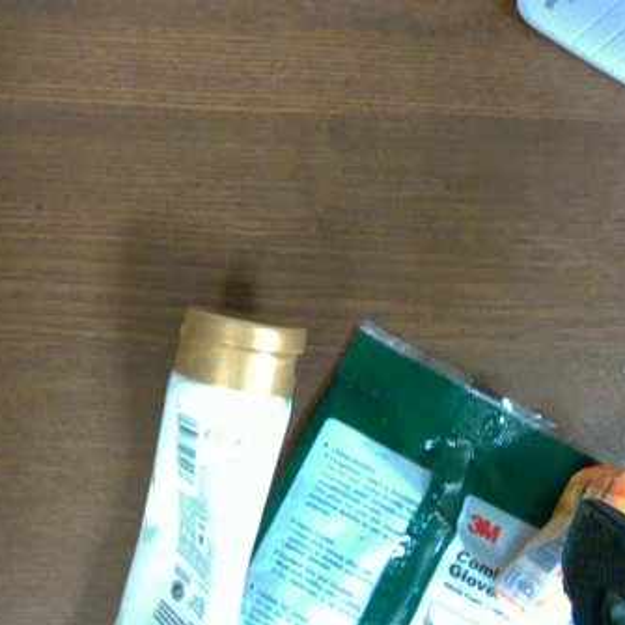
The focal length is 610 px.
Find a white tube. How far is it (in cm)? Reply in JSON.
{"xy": [222, 426], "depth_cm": 21.7}
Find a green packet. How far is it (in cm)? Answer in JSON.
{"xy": [431, 469], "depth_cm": 26.2}
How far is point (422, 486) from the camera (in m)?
0.26
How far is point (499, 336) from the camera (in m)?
0.27
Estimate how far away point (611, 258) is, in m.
0.27
